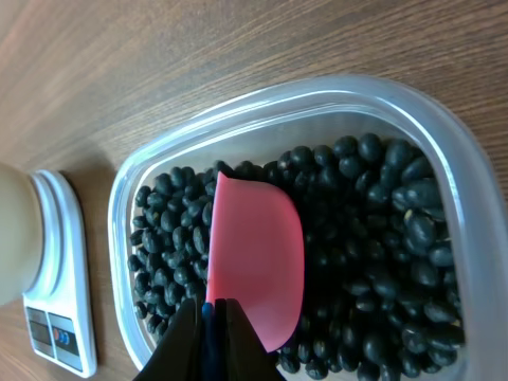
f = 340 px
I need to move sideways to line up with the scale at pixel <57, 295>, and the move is 16.3 cm to the left.
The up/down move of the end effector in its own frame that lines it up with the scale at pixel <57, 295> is 17.7 cm down.
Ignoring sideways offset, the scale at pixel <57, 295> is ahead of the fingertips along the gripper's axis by 20.5 cm.
